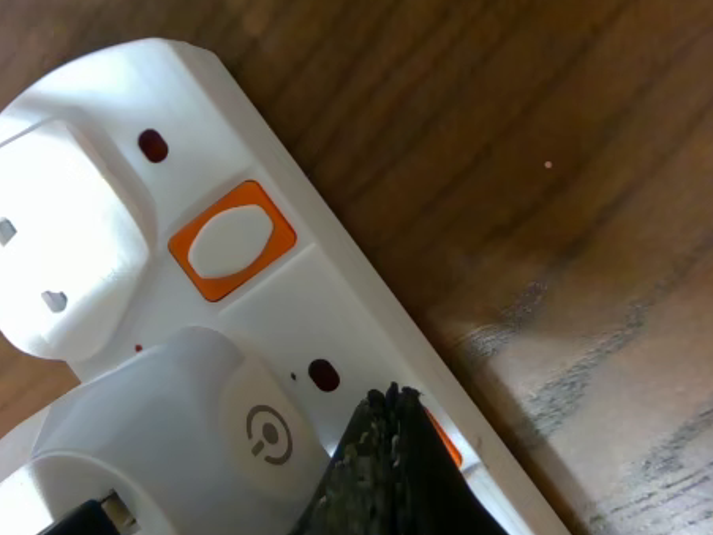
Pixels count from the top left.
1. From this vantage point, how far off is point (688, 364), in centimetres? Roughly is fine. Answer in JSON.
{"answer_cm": 10}
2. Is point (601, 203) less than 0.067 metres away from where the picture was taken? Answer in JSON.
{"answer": false}
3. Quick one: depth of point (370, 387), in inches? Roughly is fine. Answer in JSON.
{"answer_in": 4}
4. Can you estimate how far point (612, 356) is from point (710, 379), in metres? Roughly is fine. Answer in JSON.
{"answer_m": 0.02}
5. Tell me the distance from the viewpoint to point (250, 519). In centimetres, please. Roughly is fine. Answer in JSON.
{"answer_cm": 7}
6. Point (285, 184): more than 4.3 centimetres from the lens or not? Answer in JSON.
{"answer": true}
